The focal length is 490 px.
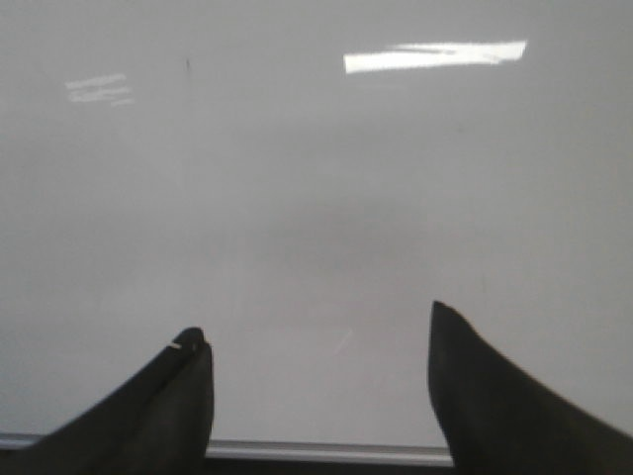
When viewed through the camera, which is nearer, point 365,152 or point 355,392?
point 365,152

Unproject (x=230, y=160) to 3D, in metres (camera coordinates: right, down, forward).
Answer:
(-0.063, -0.050, 0.372)

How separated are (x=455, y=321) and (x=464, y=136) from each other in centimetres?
25.7

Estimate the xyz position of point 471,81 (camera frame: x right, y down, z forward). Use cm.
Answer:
(10.8, -9.8, 33.4)

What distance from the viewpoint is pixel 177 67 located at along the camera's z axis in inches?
14.14

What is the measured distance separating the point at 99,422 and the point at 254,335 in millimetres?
340

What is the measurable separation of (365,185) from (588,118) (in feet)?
0.510

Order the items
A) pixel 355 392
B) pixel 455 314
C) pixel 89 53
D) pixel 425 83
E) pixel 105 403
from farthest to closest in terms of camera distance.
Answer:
pixel 355 392
pixel 89 53
pixel 425 83
pixel 455 314
pixel 105 403

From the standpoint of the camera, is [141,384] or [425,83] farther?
[425,83]

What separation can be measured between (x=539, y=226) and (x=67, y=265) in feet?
1.236

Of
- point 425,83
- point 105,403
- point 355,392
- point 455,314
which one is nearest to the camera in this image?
point 105,403

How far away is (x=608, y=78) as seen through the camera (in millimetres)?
323

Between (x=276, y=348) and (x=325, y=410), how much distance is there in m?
0.070

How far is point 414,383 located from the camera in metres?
0.401

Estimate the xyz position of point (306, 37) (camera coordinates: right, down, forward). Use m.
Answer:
(-0.005, -0.132, 0.342)

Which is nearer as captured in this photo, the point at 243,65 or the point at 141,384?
the point at 141,384

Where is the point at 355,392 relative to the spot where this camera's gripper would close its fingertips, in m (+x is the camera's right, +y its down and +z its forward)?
(0.032, 0.108, 0.295)

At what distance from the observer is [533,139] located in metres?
0.338

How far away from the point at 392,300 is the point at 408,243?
0.048 metres

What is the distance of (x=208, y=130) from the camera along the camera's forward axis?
368 millimetres

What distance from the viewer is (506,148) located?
34.2 cm

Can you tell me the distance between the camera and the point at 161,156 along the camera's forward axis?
0.379 m

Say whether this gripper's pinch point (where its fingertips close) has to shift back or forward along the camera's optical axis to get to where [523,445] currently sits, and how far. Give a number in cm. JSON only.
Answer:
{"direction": "back", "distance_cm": 4.7}

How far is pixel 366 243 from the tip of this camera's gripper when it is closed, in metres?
0.261

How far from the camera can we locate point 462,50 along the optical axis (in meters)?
0.330

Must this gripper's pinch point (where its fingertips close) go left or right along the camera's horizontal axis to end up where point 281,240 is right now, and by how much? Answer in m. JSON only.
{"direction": "left", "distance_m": 0.028}

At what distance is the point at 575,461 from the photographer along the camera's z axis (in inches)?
2.42
